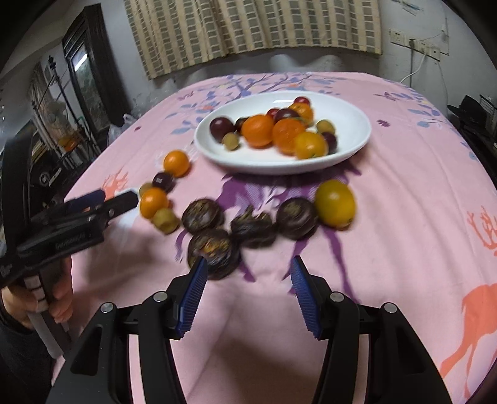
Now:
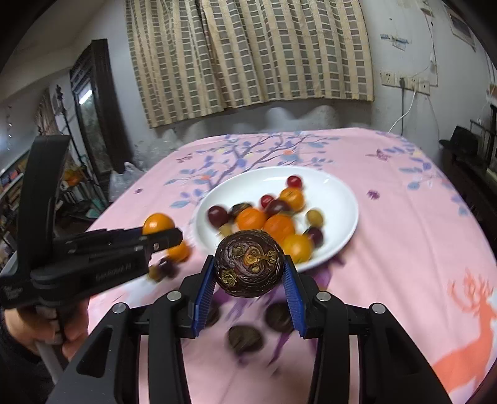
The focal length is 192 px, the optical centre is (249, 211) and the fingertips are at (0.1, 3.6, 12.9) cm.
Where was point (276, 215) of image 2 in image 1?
[286, 119]
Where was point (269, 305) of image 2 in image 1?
[284, 202]
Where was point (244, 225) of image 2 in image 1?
[250, 129]
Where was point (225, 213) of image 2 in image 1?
[229, 123]
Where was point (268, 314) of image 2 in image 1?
[283, 210]
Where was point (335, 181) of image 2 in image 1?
[345, 103]
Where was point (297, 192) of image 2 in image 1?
[306, 107]
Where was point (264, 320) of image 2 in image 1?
[278, 218]
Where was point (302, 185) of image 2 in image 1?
[310, 105]
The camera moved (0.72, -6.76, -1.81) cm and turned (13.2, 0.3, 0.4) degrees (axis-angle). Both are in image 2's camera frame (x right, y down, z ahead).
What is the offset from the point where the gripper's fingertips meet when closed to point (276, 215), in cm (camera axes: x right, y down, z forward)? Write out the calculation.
Match in image 1: (286, 119)
Lens distortion: too large to triangulate
Depth ≈ 25.0 cm
Right of the camera = (x - centre x) × depth / focal length = (276 - 249) × 25.0 / 192 = 3.5 cm
Down from the camera = (y - centre y) × depth / focal length = (215 - 211) × 25.0 / 192 = 0.5 cm
Offset = (right, down, depth) - fingertips = (3.5, 0.5, 25.0) - (0.1, 3.6, 12.9) = (3.4, -3.1, 12.1) cm
If I closed now, would that point be between the fingertips? no
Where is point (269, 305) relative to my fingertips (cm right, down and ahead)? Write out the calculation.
Match in image 1: (284, 202)
Lens distortion: too large to triangulate
Depth ≈ 18.0 cm
Right of the camera ≈ 2.1 cm
Down from the camera ≈ 9.7 cm
Offset = (right, down, depth) - fingertips = (2.1, 9.7, 18.0) - (0.1, 3.6, 12.9) = (2.0, 6.1, 5.1) cm
If I closed now, would that point be between the fingertips? no
